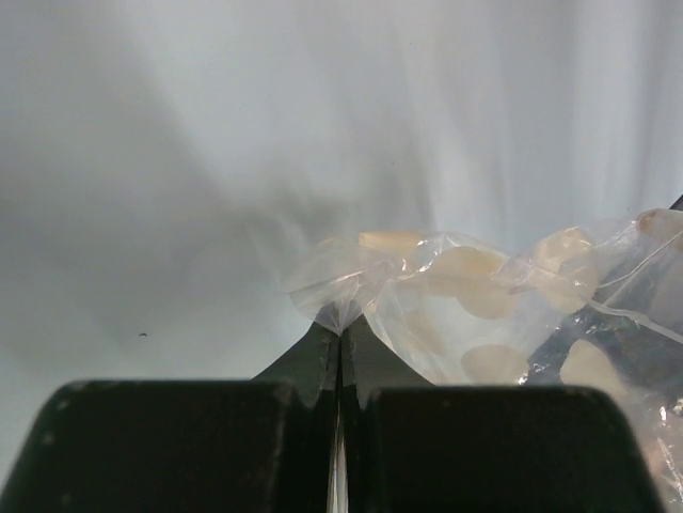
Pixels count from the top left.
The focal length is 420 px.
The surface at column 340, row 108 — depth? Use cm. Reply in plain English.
The surface at column 340, row 108 sits 16 centimeters from the camera.
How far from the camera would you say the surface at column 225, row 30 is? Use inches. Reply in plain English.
The surface at column 225, row 30 lies at roughly 5 inches from the camera.
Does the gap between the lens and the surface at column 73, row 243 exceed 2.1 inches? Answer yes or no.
yes
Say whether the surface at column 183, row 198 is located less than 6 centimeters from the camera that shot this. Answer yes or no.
no
